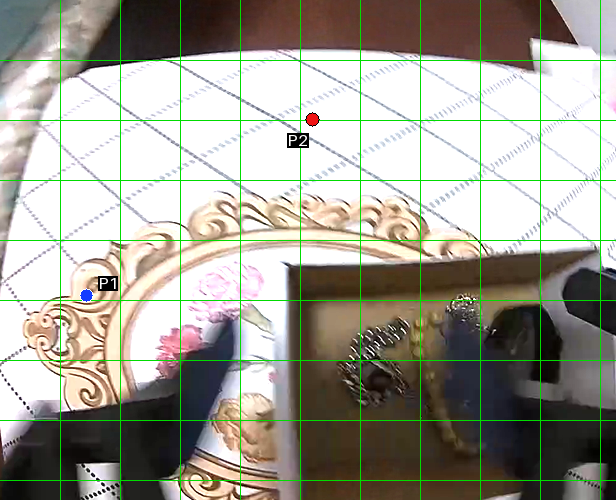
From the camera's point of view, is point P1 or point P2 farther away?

point P2

